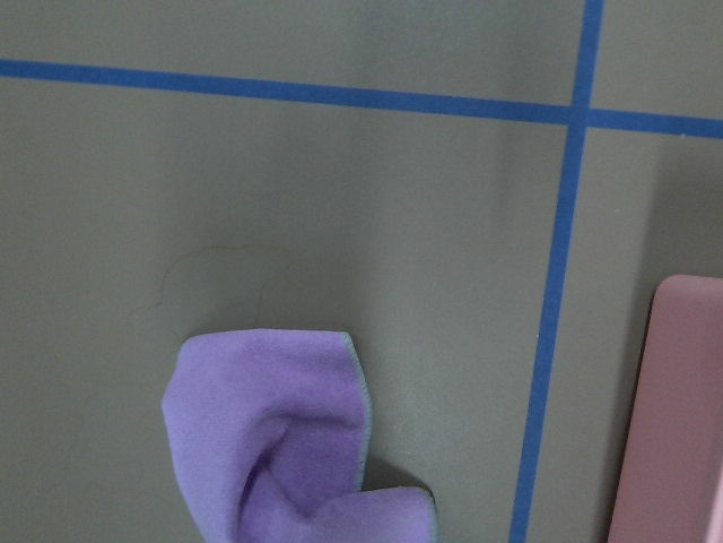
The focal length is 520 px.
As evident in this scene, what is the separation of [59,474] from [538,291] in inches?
12.58

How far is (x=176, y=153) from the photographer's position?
0.304 metres

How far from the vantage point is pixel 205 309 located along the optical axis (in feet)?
1.031

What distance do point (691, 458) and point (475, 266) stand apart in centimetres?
13.6

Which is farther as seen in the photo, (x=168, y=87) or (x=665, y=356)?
(x=168, y=87)

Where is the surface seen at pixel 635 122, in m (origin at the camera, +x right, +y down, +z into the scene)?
(0.147, -0.080, 0.282)

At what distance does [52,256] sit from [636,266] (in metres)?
0.342

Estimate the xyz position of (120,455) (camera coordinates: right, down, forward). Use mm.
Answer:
(-153, 117, 329)

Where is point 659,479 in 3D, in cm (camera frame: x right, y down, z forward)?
(14.4, 10.2, 25.3)

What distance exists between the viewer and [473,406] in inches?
12.10

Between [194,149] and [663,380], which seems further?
[194,149]

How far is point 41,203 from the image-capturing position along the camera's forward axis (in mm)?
314

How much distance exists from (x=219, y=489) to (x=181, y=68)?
0.228 metres

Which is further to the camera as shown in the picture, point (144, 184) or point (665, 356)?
point (144, 184)

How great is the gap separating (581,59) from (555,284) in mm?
123

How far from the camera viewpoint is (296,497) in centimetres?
30.5

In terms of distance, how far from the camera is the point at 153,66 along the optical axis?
0.299m

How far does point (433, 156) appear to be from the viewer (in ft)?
0.960

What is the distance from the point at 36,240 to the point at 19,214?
0.73 inches

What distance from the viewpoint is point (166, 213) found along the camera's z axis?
309mm

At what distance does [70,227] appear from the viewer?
31.4cm
